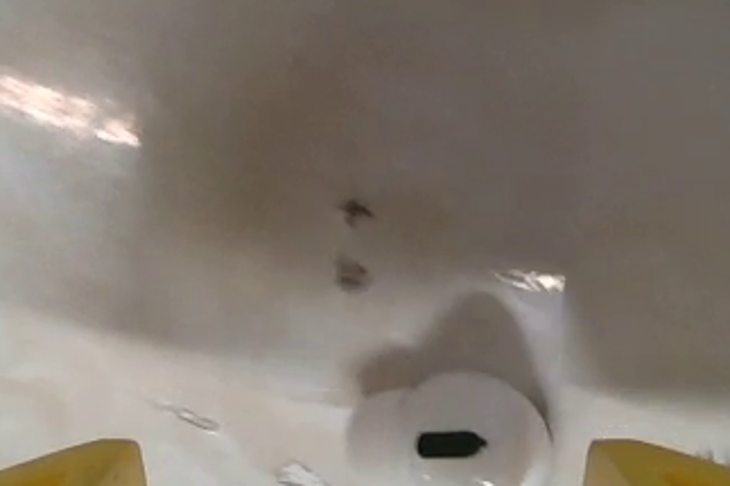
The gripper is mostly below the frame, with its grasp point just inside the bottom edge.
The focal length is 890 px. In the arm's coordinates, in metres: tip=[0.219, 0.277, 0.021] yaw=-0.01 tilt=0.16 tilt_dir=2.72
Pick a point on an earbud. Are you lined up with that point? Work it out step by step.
Earbud: pixel (450, 448)
Spot straight below the gripper: (374, 438)
Error right in the image: about 0.009 m
Error up in the image: about -0.001 m
Image right, in the arm's axes = (cos(yaw), sin(yaw)) = (cos(-0.01), sin(-0.01)) = (1.000, -0.010)
Image up, in the arm's axes = (-sin(yaw), cos(yaw)) = (0.010, 1.000)
Move = error right * image right + error up * image up = 0.009 * (1.000, -0.010) + (-0.001) * (0.010, 1.000) = (0.009, -0.001) m
Target = tip + move = (0.219, 0.277) + (0.009, -0.001) = (0.228, 0.276) m
Distance to move = sqrt(0.009^2 + (-0.001)^2) = 0.009 m
Lined up (within 0.02 m)? 0.009 < 0.02, so yes
